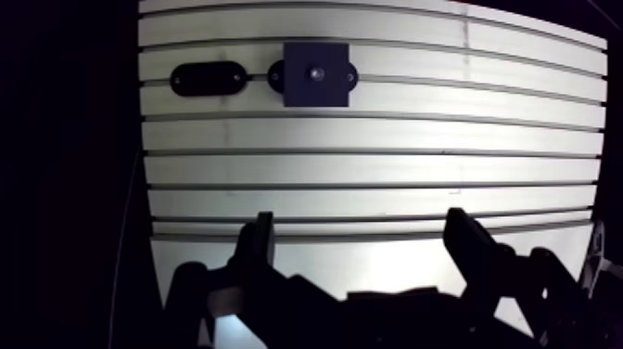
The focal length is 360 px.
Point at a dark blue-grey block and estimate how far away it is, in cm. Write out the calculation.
Location: (316, 86)
Edges: (285, 74), (347, 74)
Size in the image = 347 - 285 = 62 px
True size ≈ 7.1 cm
Depth = focal length · true size / size in the image = 360 · 7.1 / 62 = 41.2 cm
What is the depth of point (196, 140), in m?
0.478
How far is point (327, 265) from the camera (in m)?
0.514
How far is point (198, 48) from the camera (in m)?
0.448
